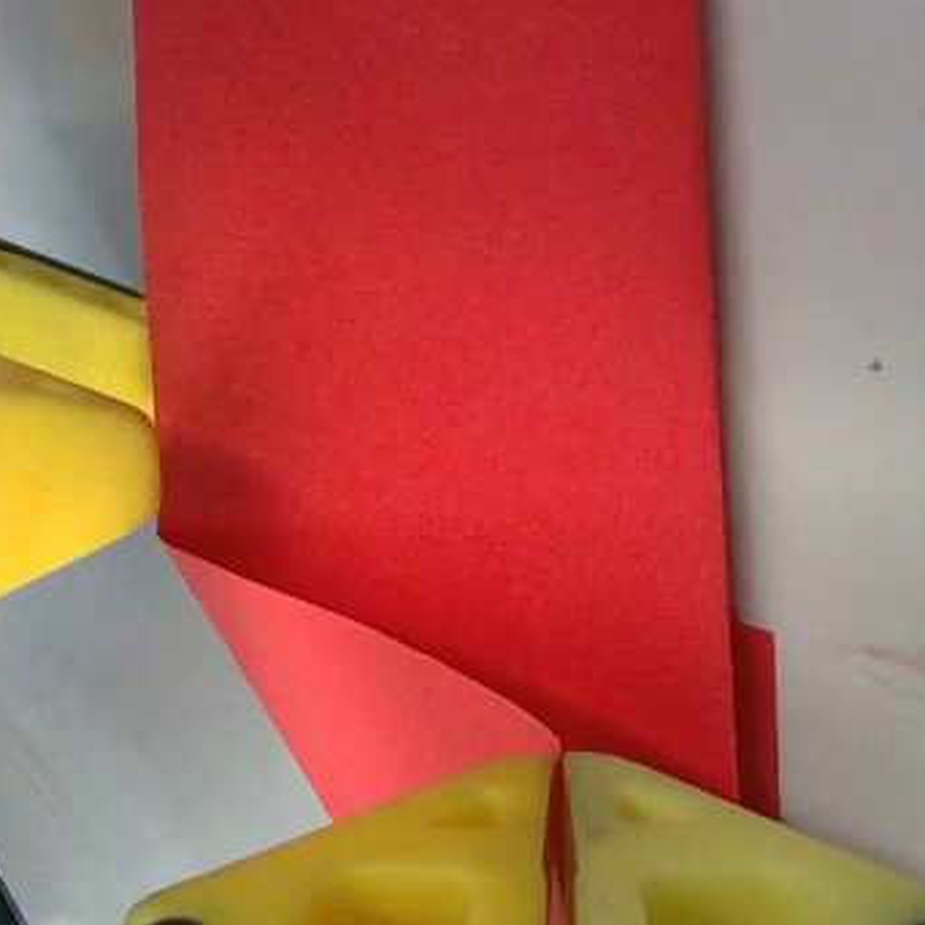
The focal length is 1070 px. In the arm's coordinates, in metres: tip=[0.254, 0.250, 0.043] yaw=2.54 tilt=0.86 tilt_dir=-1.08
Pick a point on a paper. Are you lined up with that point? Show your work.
Paper: at (442, 266)
Where the gripper would land if it went straight down: (770, 712)
Gap right in the picture ≈ -0.050 m
Gap up in the picture ≈ 0.050 m
Picture right, in the arm's axes = (cos(yaw), sin(yaw)) = (cos(2.54), sin(2.54)) = (-0.824, 0.566)
Picture up, in the arm's axes = (-sin(yaw), cos(yaw)) = (-0.566, -0.824)
Move = gap right × picture right + gap up × picture up = -0.050 × (-0.824, 0.566) + 0.050 × (-0.566, -0.824) = (0.013, -0.070) m
New position = tip + move = (0.254, 0.250) + (0.013, -0.070) = (0.267, 0.180) m
Length of the move = √(0.013² + (-0.070)²) = 0.071 m
Lined up (within 0.02 m)? 0.071 ≥ 0.02, so no
